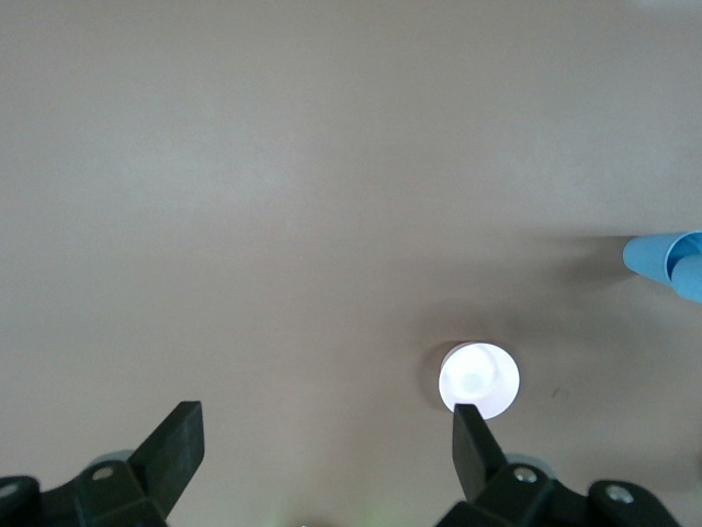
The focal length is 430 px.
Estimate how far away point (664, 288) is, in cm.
64.7
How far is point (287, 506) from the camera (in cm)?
69.5
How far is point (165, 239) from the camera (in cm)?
63.0
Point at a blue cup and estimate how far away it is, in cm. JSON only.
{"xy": [652, 257], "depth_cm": 57.3}
